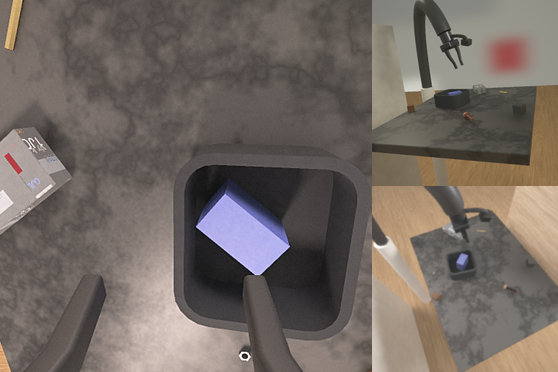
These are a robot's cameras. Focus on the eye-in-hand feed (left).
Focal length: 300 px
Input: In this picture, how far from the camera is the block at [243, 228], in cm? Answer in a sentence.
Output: The block at [243, 228] sits about 21.0 cm away.
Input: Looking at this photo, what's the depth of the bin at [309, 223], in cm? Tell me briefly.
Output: Maybe 25.1 cm.
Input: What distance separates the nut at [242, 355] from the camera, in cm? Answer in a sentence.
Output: The camera is 29.7 cm from the nut at [242, 355].
